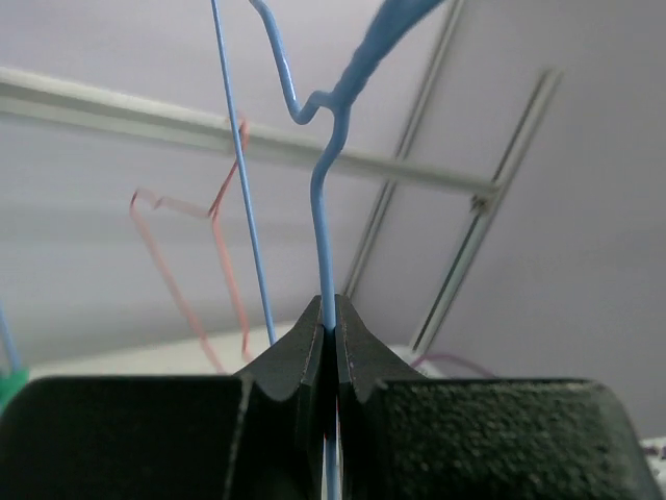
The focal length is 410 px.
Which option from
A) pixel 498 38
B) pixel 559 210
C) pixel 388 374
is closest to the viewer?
pixel 388 374

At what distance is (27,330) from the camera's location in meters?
0.674

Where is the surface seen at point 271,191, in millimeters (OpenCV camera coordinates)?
(-136, -138, 863)

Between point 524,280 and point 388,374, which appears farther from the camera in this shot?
point 524,280

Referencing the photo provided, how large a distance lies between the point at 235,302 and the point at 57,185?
42.4cm

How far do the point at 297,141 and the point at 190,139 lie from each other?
124mm

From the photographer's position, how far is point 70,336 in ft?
2.382

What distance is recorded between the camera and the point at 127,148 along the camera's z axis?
0.634 metres

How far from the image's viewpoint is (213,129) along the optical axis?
15.23 inches

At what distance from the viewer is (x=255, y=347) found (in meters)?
0.925

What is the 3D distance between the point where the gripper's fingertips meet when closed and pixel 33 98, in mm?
283

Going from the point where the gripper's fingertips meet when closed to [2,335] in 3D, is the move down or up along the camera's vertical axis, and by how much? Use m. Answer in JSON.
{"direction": "down", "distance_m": 0.109}

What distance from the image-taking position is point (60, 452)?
0.031 metres

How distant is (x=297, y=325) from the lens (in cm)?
11.2

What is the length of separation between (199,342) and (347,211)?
47.0 centimetres

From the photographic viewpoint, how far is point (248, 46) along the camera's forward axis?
66.9cm

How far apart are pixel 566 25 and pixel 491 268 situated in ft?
1.589

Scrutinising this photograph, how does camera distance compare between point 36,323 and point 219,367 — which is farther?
point 219,367

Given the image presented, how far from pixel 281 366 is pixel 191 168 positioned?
0.707m

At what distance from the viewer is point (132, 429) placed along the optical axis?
0.104 ft

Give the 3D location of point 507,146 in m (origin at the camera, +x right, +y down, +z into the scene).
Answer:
(0.352, -0.226, 0.834)

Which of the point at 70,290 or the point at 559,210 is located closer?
the point at 70,290

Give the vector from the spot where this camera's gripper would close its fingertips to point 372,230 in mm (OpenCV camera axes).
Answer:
(101, -88, 976)

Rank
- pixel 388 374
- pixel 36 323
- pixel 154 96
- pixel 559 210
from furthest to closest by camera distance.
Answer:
pixel 559 210 → pixel 36 323 → pixel 154 96 → pixel 388 374

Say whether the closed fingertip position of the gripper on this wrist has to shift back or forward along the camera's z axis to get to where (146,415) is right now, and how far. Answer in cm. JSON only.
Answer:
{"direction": "back", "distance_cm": 11.7}

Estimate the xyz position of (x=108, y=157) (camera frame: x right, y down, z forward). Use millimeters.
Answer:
(-350, -152, 624)

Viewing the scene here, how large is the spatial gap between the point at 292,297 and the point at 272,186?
32.8cm
